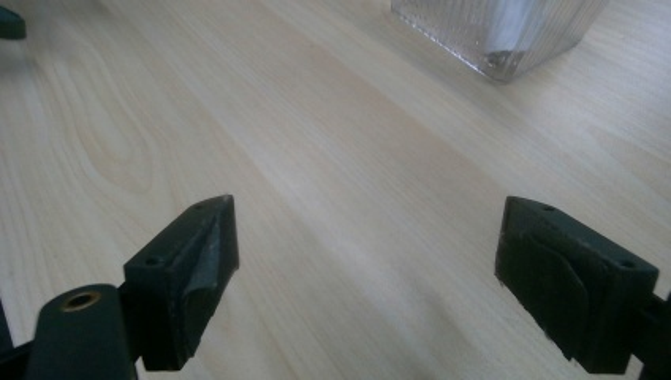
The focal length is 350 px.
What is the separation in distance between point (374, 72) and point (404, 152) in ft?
0.199

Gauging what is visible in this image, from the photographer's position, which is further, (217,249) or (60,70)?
(60,70)

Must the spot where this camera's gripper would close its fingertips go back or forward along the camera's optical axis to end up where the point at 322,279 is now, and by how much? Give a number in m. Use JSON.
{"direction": "forward", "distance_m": 0.022}

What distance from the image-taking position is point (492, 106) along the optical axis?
184 mm

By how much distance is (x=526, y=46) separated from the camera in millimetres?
171

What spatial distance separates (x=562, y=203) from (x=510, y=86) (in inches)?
2.99

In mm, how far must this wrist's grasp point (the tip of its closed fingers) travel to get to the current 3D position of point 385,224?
38

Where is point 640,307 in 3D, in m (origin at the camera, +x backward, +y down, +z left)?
(-0.063, 0.022, -0.056)

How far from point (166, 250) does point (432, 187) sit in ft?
0.391

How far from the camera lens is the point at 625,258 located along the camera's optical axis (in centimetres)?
6.5

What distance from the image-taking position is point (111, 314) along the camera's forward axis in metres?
0.056

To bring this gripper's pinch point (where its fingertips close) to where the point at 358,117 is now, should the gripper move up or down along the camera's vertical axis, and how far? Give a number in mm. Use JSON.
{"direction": "up", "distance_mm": 44}

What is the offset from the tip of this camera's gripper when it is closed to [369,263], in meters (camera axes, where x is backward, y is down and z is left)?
(-0.025, 0.023, -0.005)

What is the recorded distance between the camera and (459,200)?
0.502 feet

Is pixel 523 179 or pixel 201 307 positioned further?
pixel 523 179

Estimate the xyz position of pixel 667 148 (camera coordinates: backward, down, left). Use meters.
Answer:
(-0.167, -0.020, -0.162)

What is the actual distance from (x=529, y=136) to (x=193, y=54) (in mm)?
196

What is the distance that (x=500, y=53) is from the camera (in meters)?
0.179

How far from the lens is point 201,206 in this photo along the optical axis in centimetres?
8.6

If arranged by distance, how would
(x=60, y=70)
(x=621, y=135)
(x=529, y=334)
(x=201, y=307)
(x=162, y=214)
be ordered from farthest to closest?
1. (x=60, y=70)
2. (x=621, y=135)
3. (x=162, y=214)
4. (x=529, y=334)
5. (x=201, y=307)

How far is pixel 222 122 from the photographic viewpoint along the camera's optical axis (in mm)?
179

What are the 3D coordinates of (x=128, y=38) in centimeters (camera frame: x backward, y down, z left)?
(-22.0, -9.7, 13.3)

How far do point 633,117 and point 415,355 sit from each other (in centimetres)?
17.0

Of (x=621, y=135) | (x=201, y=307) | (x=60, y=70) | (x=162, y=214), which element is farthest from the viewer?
(x=60, y=70)

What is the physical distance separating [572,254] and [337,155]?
0.111 meters

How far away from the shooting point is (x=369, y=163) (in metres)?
0.164

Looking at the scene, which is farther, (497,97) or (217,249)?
(497,97)
